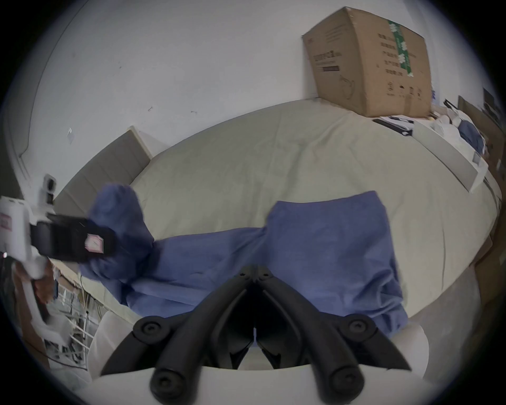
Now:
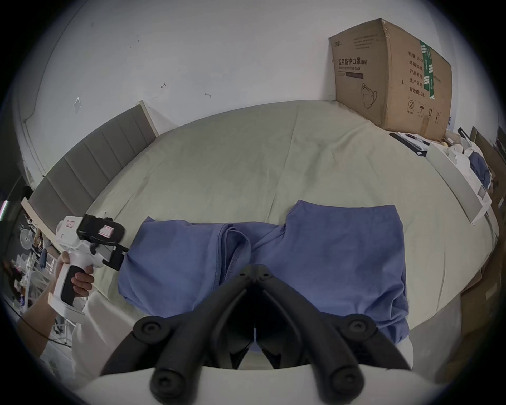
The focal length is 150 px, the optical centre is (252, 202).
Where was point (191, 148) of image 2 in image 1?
[183, 167]
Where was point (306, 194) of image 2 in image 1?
[289, 195]
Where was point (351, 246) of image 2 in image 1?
[331, 238]
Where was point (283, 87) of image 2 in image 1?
[264, 93]
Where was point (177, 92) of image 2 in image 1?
[164, 114]
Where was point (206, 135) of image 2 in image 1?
[196, 152]
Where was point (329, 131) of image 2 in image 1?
[310, 129]
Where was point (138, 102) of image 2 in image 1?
[129, 128]
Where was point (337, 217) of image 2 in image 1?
[316, 211]
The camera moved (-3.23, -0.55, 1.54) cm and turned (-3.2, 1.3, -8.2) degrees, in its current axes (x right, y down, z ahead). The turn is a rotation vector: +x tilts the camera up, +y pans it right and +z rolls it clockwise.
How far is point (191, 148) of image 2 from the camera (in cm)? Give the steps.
In image 1: (183, 167)
Lens distortion: too large to triangulate
Estimated depth ≈ 54.0 cm
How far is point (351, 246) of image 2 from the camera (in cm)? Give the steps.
In image 1: (331, 238)
Lens distortion: too large to triangulate
Estimated depth ≈ 14.4 cm
